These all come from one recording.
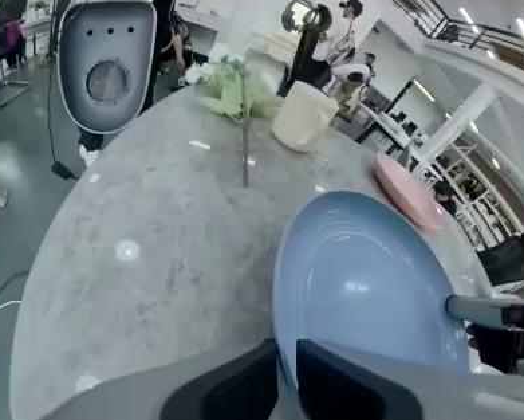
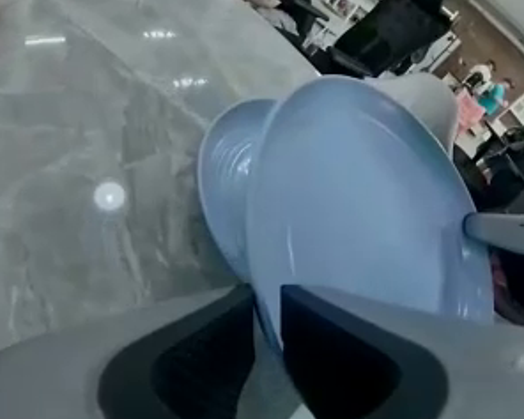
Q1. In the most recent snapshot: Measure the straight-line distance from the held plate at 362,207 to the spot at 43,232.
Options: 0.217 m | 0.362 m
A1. 0.217 m

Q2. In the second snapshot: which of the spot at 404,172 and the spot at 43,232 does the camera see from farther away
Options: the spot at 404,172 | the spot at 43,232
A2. the spot at 404,172

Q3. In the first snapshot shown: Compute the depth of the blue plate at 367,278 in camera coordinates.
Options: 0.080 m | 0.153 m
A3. 0.153 m

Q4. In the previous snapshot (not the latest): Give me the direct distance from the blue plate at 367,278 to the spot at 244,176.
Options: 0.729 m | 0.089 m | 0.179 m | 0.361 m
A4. 0.179 m

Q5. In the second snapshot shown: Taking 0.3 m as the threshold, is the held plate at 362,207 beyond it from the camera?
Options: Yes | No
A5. No

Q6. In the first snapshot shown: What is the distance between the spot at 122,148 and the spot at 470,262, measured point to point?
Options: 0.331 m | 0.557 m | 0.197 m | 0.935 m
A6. 0.935 m

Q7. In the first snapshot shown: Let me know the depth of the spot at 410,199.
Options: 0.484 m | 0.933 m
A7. 0.484 m

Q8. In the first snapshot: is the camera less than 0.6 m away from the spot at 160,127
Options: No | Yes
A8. Yes

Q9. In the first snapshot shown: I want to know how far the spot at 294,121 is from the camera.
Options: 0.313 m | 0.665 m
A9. 0.313 m

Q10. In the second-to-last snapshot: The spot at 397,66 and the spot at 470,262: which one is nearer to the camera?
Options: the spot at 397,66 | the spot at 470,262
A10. the spot at 470,262

